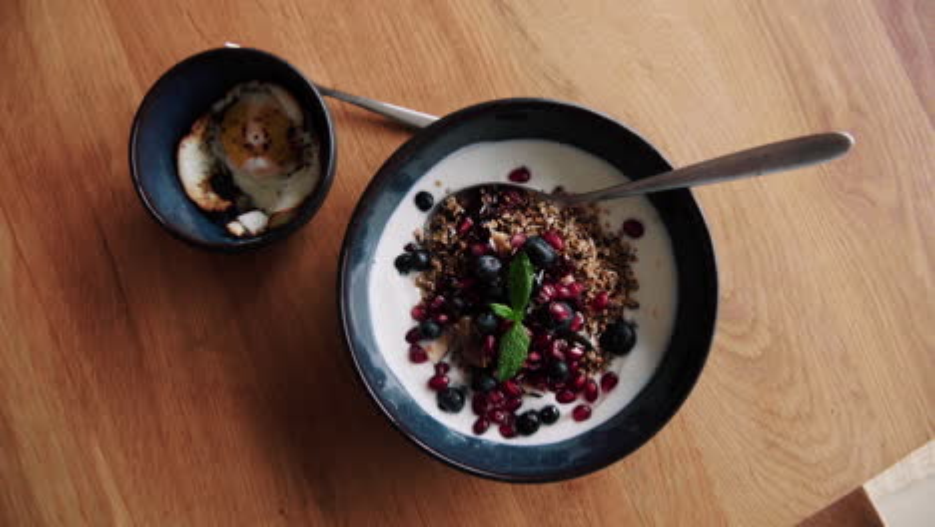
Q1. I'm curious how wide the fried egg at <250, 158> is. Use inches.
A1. Close to 2.7 inches.

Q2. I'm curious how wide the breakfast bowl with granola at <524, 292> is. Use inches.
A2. Close to 6.8 inches.

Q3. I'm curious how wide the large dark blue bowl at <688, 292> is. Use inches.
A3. Close to 6.7 inches.

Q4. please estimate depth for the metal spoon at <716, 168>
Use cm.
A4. Estimated at 40.5 centimeters.

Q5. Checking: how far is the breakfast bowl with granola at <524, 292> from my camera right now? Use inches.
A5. I'd estimate 17.3 inches.

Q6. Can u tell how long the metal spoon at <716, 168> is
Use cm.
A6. 15.6 centimeters.

